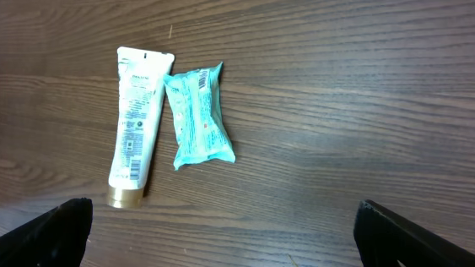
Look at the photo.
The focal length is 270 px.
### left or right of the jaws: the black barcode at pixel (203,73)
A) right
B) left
B

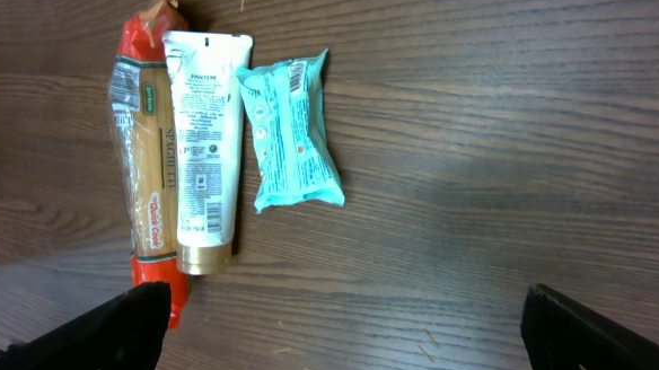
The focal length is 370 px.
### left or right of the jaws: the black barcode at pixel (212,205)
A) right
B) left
B

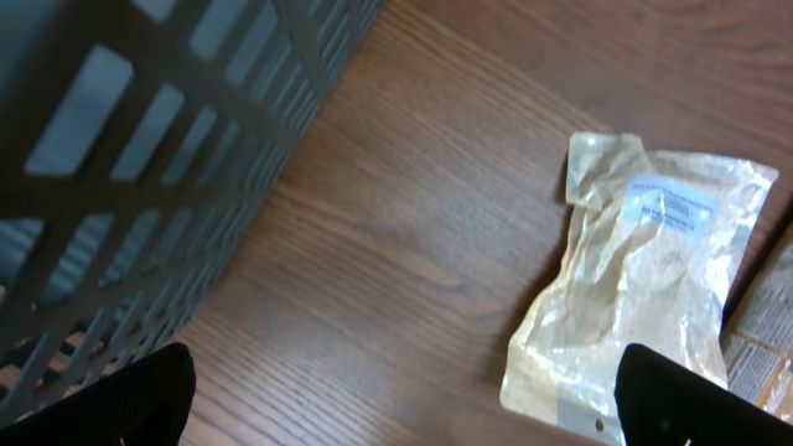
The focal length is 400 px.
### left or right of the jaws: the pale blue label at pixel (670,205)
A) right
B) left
A

